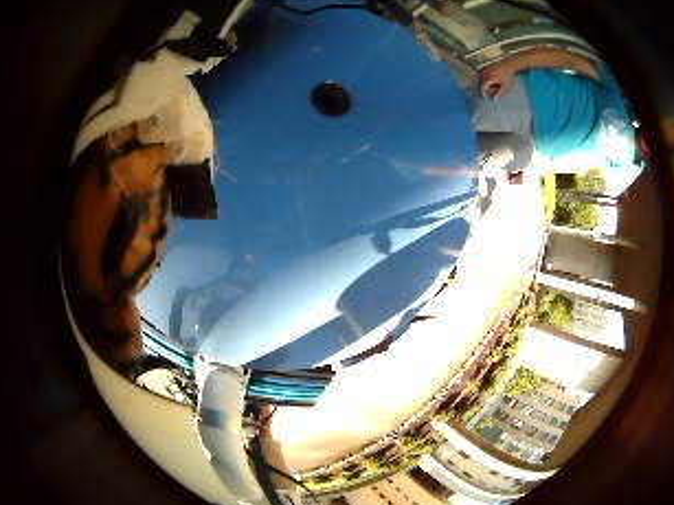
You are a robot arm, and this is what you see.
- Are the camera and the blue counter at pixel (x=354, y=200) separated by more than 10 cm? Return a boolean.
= true
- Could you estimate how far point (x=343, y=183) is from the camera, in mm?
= 262
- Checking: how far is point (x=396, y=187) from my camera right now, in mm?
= 298
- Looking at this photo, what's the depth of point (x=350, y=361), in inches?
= 29.8
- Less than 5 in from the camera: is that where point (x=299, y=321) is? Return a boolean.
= false
